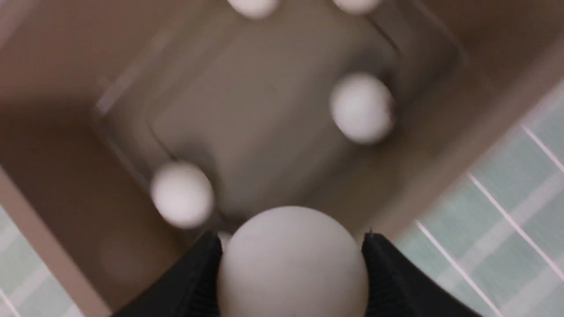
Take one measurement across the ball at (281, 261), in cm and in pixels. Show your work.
True span ≈ 3.5 cm
Endpoints: (220, 261), (364, 261)
Apparent span = 364 - 220 = 144 px
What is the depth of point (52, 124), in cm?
26.1
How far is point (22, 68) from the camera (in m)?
0.24
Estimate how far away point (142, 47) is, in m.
0.29
